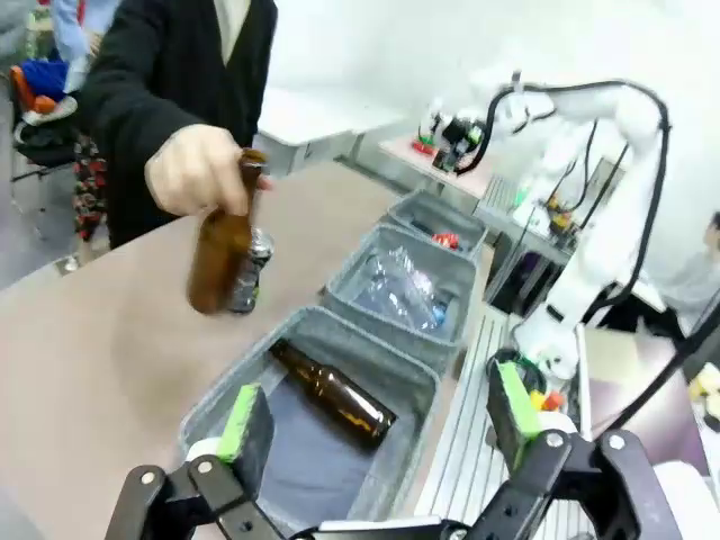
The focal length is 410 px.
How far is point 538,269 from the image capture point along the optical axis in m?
2.276

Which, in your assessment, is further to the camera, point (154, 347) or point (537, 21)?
point (537, 21)

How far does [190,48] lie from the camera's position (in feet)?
2.182

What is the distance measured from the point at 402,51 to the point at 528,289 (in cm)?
244.1

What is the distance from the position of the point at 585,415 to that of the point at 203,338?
867 mm

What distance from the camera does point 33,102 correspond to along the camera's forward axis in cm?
122.1

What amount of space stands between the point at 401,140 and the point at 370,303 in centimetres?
178.9

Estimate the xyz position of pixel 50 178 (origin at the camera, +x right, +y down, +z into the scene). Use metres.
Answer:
(-1.537, -0.484, 1.561)

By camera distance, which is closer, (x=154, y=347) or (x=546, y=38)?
(x=154, y=347)

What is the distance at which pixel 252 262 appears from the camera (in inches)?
21.53

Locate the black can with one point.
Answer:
(253, 271)

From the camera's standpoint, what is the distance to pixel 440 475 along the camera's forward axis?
2.147ft

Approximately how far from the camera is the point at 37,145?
4.232 ft

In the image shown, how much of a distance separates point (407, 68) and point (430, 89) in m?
0.290

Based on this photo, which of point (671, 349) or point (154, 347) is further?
point (671, 349)

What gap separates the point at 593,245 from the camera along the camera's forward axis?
2.693 ft

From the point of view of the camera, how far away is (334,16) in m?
2.486

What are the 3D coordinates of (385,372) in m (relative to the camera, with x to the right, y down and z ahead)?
(0.034, 0.134, 0.552)
